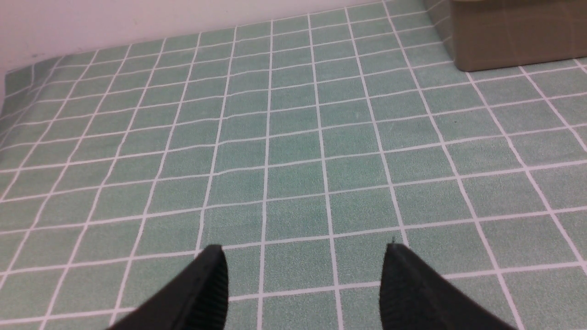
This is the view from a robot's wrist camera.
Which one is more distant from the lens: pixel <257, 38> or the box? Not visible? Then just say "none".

Pixel <257, 38>.

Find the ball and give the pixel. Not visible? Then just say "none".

none

